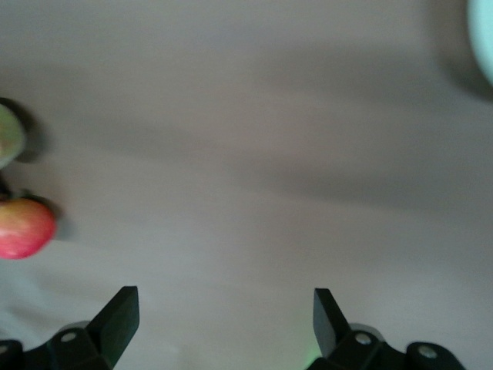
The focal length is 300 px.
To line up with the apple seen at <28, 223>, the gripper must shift left.
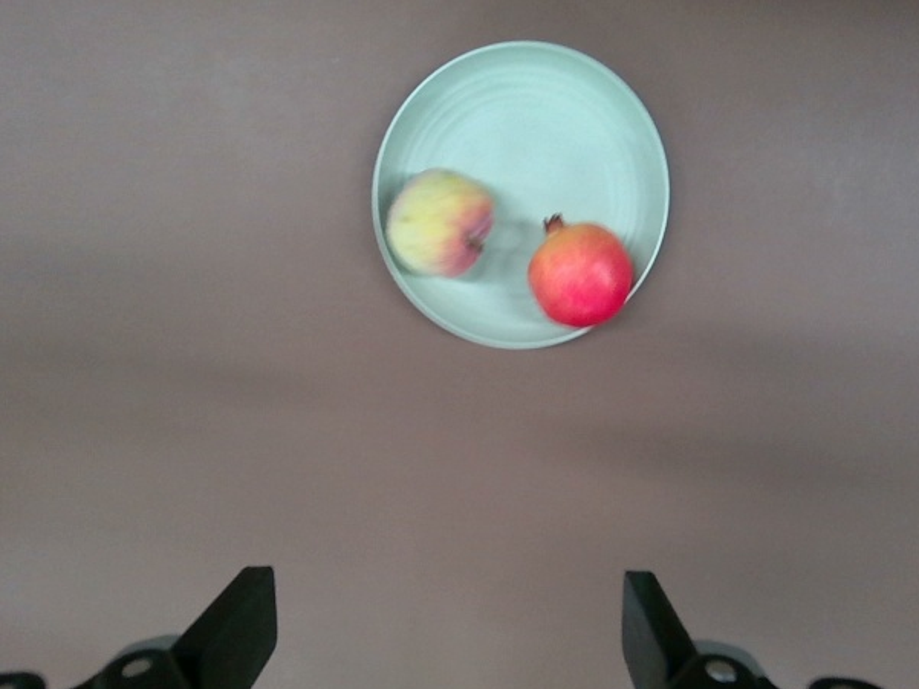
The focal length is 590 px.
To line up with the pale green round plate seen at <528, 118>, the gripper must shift right.
